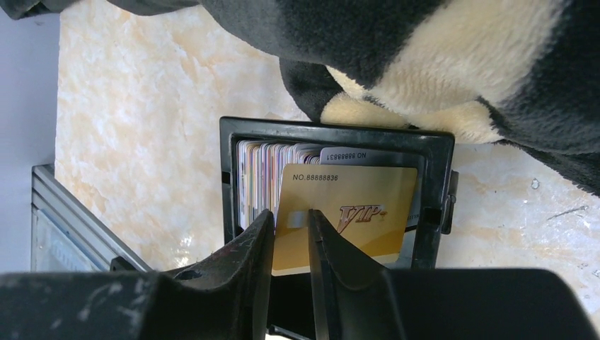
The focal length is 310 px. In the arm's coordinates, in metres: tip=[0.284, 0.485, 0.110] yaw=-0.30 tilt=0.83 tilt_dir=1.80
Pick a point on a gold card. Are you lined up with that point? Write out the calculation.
Gold card: pixel (361, 195)
Going straight down, the gripper lands at: (292, 214)
Error right in the image: about 0.030 m
Error up in the image: about 0.011 m
Image right, in the arm's axes = (cos(yaw), sin(yaw)) = (cos(-0.30), sin(-0.30)) = (0.955, -0.296)
Image up, in the arm's axes = (-sin(yaw), cos(yaw)) = (0.296, 0.955)
Move = error right * image right + error up * image up = 0.030 * (0.955, -0.296) + 0.011 * (0.296, 0.955) = (0.032, 0.002) m
Target = tip + move = (0.284, 0.485) + (0.032, 0.002) = (0.316, 0.487) m
Distance to move = sqrt(0.032^2 + 0.002^2) = 0.032 m
Lined up (within 0.02 m)? 0.032 >= 0.02, so no
